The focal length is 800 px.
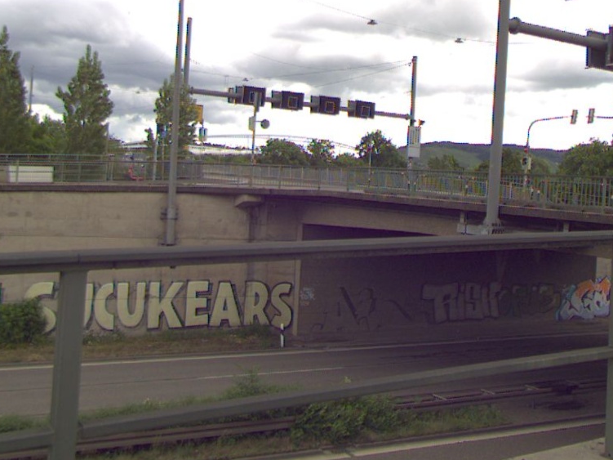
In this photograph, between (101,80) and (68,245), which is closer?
(68,245)

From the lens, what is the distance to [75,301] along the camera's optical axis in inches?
1328

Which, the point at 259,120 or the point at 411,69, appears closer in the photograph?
the point at 259,120

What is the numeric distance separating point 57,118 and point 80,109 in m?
8.77

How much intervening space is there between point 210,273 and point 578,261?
24484mm

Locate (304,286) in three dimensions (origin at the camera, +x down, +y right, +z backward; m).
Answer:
(2.56, -0.13, -38.84)

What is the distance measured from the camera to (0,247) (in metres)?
32.1

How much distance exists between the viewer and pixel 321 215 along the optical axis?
36.6 metres

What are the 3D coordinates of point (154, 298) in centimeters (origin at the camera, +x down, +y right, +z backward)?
(284, -662, -3550)

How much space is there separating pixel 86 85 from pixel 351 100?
23.1m

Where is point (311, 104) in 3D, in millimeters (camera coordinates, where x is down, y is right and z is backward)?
(-9003, 384, -59531)

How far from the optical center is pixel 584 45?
27.5m

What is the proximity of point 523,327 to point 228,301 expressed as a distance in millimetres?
16266

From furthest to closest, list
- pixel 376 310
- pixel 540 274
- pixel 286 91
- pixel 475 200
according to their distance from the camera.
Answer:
pixel 286 91, pixel 540 274, pixel 376 310, pixel 475 200

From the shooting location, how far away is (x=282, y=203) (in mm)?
38376

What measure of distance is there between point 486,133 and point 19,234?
19.0 metres

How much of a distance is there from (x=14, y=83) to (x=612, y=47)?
113ft

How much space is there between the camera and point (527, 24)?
83.0ft

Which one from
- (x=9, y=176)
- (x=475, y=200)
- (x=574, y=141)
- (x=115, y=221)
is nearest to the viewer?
(x=475, y=200)

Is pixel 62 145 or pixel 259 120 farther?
pixel 62 145

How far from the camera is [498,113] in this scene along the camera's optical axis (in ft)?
81.6

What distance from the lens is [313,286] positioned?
3920cm

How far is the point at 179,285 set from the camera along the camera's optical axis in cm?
3599
